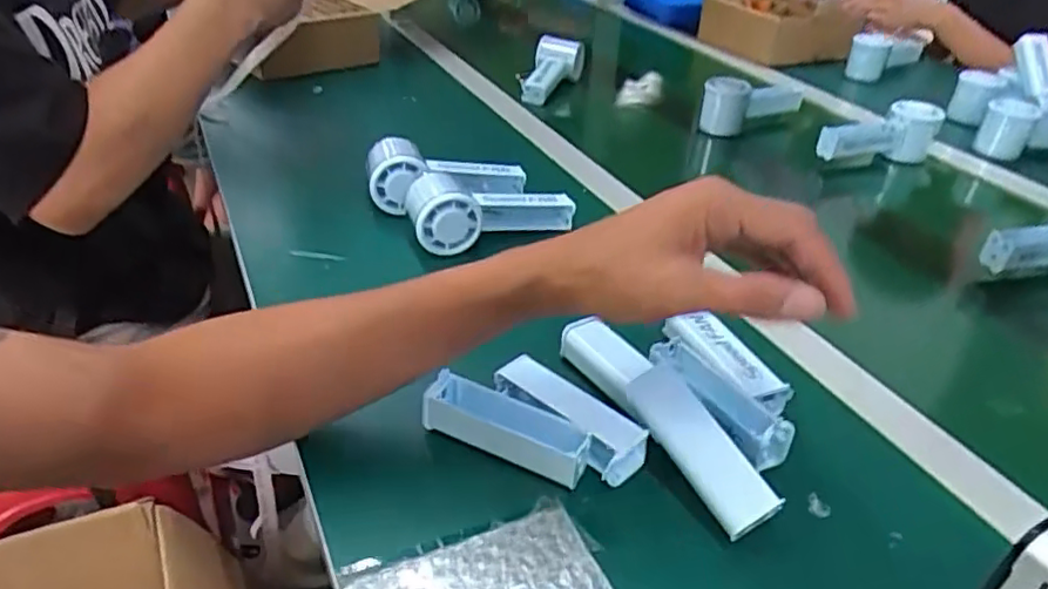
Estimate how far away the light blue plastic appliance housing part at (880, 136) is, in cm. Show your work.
Edges: (821, 129), (937, 133)
True size ≈ 13.8 cm
Apparent size = √((937 − 821)² + (133 − 129)²) = 116 px
Focal length ≈ 710 px
Distance from the camera = focal length × true size ÷ apparent size = 710 × 13.8 ÷ 116 = 84.5 cm
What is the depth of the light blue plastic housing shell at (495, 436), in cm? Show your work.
Edges: (423, 393), (587, 464)
True size ≈ 10.7 cm
Apparent size = √((587 − 423)² + (464 − 393)²) = 179 px
Distance from the camera = focal length × true size ÷ apparent size = 710 × 10.7 ÷ 179 = 42.4 cm
